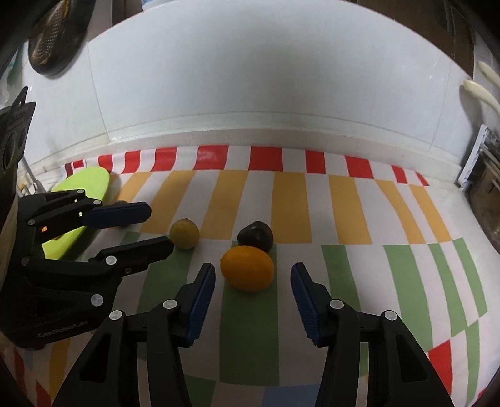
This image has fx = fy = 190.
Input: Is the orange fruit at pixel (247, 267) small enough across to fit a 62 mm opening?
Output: Yes
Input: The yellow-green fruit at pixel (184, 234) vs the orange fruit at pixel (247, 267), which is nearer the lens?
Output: The orange fruit
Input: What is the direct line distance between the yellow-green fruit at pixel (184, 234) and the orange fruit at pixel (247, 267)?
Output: 61 mm
